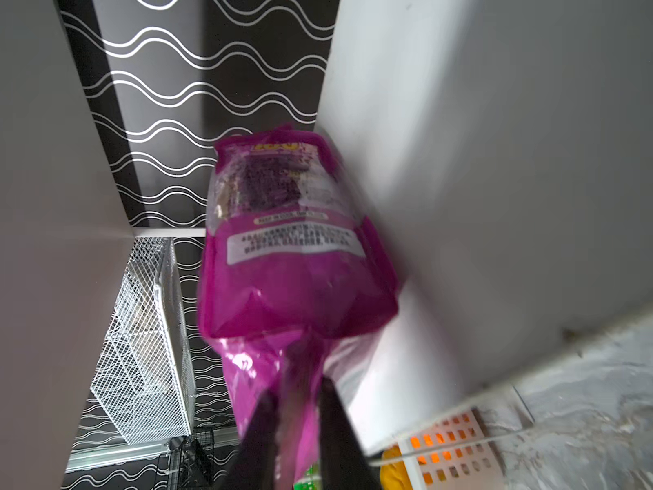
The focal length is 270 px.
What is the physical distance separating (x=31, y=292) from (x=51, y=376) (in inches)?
1.89

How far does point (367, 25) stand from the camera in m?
0.134

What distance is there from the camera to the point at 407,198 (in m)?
0.107

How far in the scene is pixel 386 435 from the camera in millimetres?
126

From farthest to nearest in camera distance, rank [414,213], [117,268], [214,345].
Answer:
1. [117,268]
2. [414,213]
3. [214,345]

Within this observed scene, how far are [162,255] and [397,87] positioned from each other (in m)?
0.301

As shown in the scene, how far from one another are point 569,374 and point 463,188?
0.207 m

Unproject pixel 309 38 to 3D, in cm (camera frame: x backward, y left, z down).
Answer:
(-28.5, 1.9, -20.6)

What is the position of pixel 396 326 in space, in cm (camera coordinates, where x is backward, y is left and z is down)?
(-11.6, -2.8, 3.1)

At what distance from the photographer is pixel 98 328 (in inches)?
7.35

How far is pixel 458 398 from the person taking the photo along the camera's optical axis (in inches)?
3.48

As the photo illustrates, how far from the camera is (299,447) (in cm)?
8.8

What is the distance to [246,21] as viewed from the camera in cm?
26.2

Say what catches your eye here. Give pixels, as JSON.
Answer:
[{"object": "purple packet", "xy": [294, 272]}]

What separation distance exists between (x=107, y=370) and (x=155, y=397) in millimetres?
94

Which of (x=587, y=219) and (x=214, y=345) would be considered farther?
(x=214, y=345)

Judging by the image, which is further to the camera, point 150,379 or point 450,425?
point 150,379

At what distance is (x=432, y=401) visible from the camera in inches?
3.83
